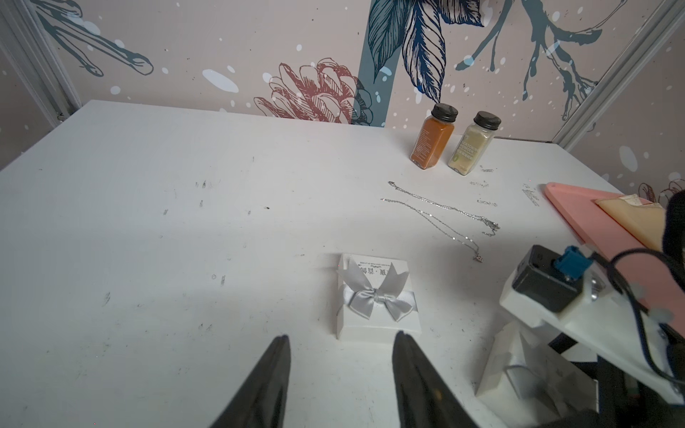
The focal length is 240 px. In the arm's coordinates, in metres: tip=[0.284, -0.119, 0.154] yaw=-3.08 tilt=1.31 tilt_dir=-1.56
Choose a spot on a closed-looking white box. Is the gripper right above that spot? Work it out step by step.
Closed-looking white box: pixel (376, 300)
Spot straight below the gripper: (307, 419)
Offset right in the image ≈ 0.053 m
Offset up in the image ≈ 0.077 m
Image right, in the arm's axes = (cos(yaw), sin(yaw)) = (cos(-3.08), sin(-3.08)) = (-0.998, -0.062)
Image up, in the arm's axes = (-sin(yaw), cos(yaw)) = (0.062, -0.998)
Move = offset right * image right + offset up * image up = 0.053 * (-0.998, -0.062) + 0.077 * (0.062, -0.998) = (-0.048, -0.080) m
New position = tip + move = (0.284, -0.119) + (-0.048, -0.080) = (0.236, -0.199) m
Length of the move = sqrt((-0.048)^2 + (-0.080)^2) = 0.093 m
Lined up (within 0.02 m)? 0.093 >= 0.02, so no
